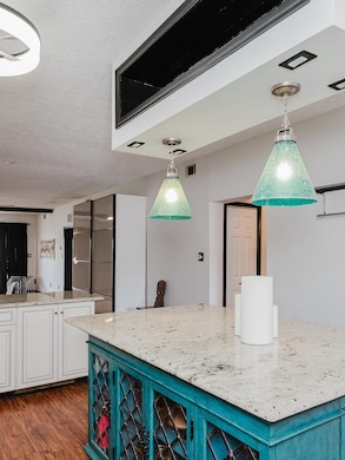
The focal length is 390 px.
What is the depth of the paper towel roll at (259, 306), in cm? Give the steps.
Edges: (256, 275), (256, 345)
True size ≈ 30.9 cm
Size in the image = 345 − 275 = 70 px
Distance from the camera = focal length × true size ÷ size in the image = 390 × 30.9 ÷ 70 = 172.2 cm
